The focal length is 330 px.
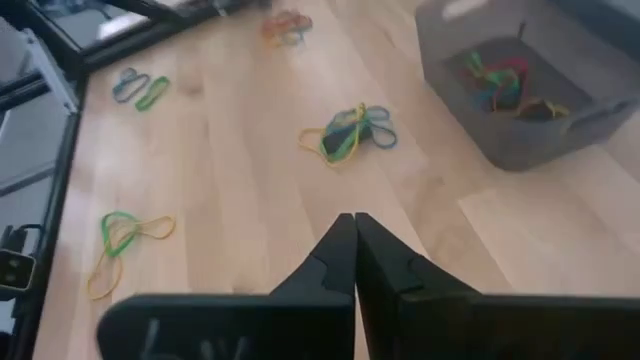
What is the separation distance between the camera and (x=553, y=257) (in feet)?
0.866

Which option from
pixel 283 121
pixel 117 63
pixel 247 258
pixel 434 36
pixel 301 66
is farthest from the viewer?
pixel 117 63

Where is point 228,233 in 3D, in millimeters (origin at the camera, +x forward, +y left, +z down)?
(360, 99, 60)

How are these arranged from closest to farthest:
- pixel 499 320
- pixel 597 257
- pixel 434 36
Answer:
1. pixel 499 320
2. pixel 597 257
3. pixel 434 36

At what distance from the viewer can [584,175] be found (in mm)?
291

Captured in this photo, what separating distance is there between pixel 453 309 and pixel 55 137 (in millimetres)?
692

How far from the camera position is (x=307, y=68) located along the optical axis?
0.472 meters

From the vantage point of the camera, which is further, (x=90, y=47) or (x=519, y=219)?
(x=90, y=47)

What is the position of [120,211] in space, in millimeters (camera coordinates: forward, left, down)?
(422, 258, 42)

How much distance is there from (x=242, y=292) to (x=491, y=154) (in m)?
0.278

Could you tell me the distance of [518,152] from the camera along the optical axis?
283mm

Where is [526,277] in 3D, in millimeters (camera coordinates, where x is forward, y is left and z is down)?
(262, -169, 80)

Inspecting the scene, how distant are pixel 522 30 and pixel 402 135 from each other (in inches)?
7.71

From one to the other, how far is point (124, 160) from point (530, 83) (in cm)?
53.3

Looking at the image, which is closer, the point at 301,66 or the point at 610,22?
the point at 610,22

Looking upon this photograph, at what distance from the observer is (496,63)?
37.3 centimetres

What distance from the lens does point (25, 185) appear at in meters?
0.498

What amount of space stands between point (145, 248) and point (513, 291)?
0.380m

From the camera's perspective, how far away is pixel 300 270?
0.219ft

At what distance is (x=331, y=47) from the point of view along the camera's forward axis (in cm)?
48.2

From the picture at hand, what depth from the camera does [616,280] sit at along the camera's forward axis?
245 mm

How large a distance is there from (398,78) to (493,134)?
162mm

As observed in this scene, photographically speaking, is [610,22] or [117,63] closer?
[610,22]
